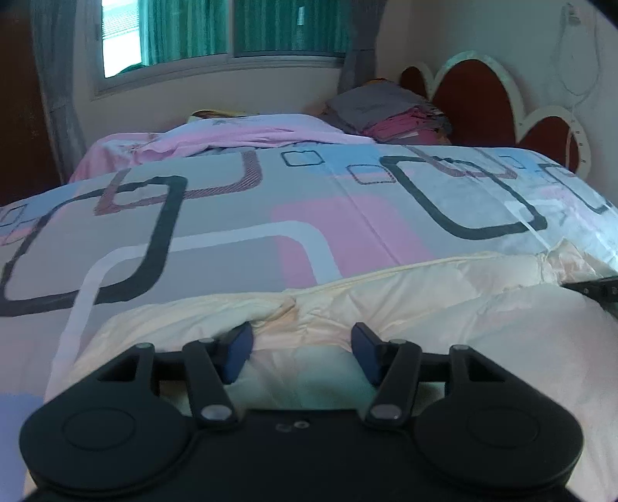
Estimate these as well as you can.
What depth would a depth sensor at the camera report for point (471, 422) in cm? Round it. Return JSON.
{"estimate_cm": 5}
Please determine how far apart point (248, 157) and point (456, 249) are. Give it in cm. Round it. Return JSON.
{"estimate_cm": 35}
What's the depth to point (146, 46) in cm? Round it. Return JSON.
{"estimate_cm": 117}
